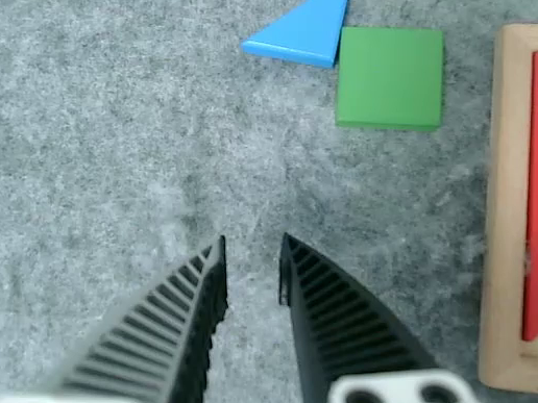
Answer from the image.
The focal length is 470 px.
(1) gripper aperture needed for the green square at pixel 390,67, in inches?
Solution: 1.2 in
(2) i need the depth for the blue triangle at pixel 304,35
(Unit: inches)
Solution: 5.7 in
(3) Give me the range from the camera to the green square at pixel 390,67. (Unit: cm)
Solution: 14.3 cm
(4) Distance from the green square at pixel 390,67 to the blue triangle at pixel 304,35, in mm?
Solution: 28 mm
